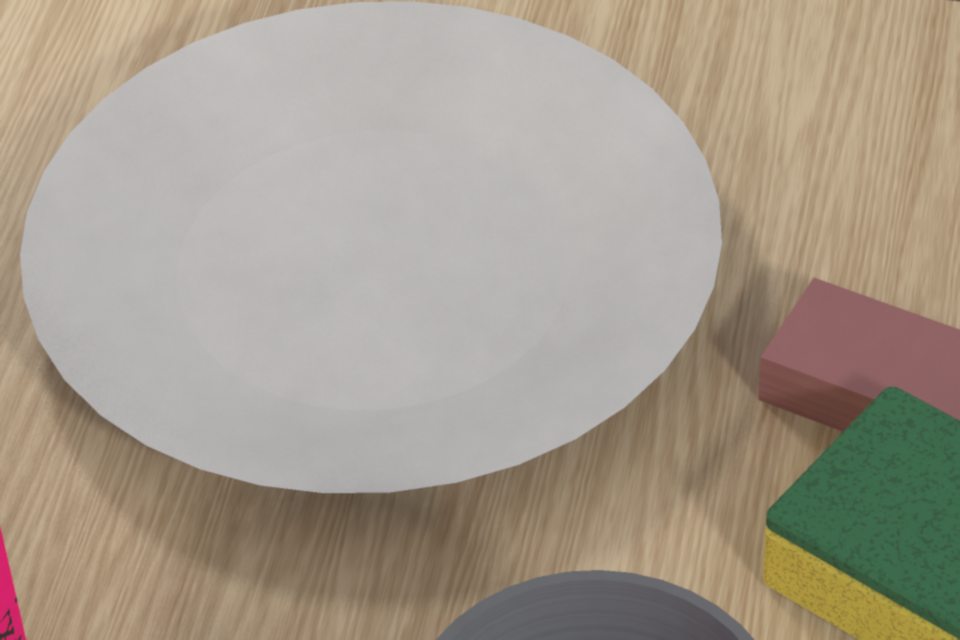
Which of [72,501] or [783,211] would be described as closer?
[72,501]

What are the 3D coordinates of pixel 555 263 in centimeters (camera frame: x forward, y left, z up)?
(89.2, -2.2, 1.7)

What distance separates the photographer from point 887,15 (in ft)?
3.19

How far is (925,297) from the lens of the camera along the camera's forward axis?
88.3 centimetres

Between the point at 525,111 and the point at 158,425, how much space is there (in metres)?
0.17

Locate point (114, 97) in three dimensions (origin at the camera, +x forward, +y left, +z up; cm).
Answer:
(92.7, 11.3, 6.9)

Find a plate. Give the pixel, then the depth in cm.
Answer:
(371, 247), 89.9 cm

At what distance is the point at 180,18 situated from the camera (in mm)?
982

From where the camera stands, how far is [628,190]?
901 millimetres

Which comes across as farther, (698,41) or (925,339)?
(698,41)

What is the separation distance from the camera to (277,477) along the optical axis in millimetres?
817

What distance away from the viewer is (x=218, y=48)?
94.3 cm

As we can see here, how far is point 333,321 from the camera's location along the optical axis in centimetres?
87.8

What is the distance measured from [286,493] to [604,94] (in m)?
0.17

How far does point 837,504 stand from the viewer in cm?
78.9

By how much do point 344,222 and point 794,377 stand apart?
15.2 centimetres

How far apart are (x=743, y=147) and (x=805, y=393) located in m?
0.11

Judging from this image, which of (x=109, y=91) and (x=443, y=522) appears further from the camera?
(x=109, y=91)
